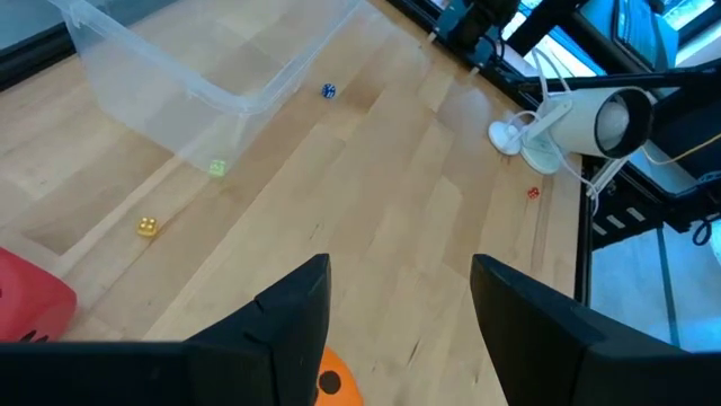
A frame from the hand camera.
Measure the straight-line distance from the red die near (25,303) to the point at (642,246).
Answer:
353.6 cm.
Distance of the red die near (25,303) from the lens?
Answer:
22.2 cm.
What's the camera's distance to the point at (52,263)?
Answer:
30.2 cm.
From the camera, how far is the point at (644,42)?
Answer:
119.4 cm.
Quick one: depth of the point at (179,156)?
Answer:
39.3 cm.
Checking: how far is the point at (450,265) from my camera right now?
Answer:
50.5 cm.
